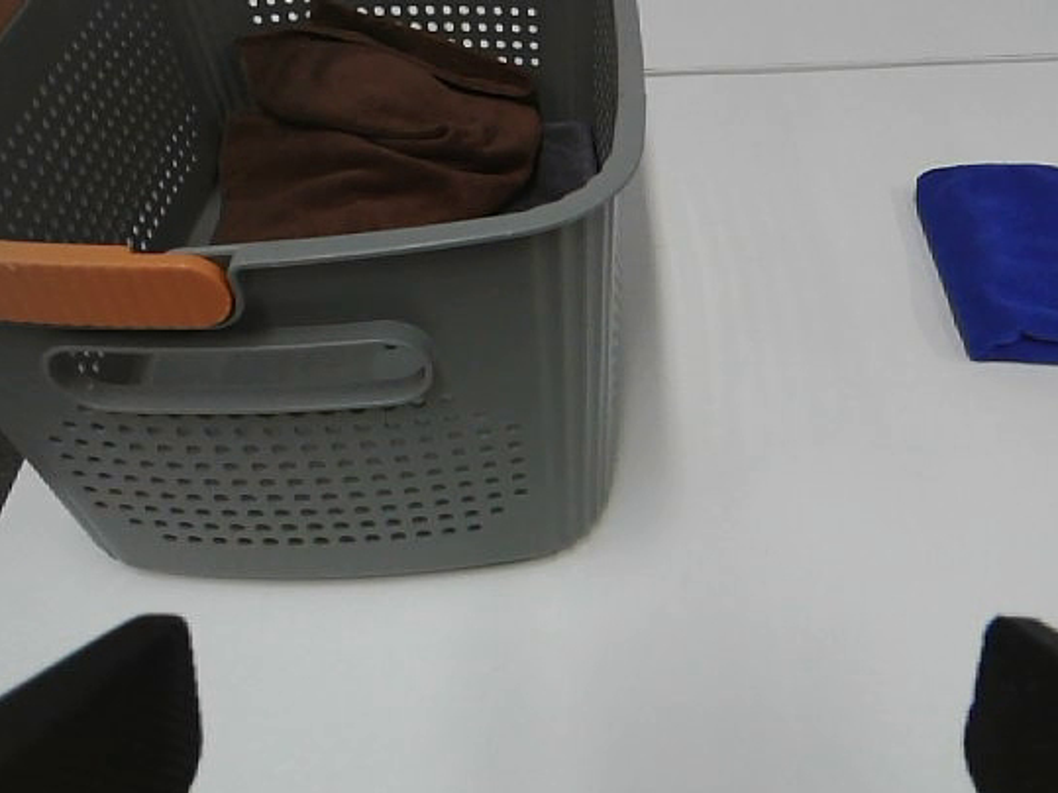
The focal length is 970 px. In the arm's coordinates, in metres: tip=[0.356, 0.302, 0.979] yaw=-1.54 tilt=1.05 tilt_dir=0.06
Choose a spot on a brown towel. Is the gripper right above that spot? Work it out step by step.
Brown towel: at (379, 128)
Going straight down, the gripper lands: below the image
Gap right in the image ~ -0.112 m
Gap up in the image ~ 0.380 m
Image right, in the arm's axes = (cos(yaw), sin(yaw)) = (cos(-1.54), sin(-1.54)) = (0.031, -1.000)
Image up, in the arm's axes = (-sin(yaw), cos(yaw)) = (1.000, 0.031)
Move = gap right * image right + gap up * image up = -0.112 * (0.031, -1.000) + 0.380 * (1.000, 0.031) = (0.377, 0.124) m
New position = tip + move = (0.356, 0.302) + (0.377, 0.124) = (0.733, 0.426) m
Distance to move = sqrt(0.377**2 + 0.124**2) = 0.397 m
Lined up (within 0.02 m)? 0.397 >= 0.02, so no
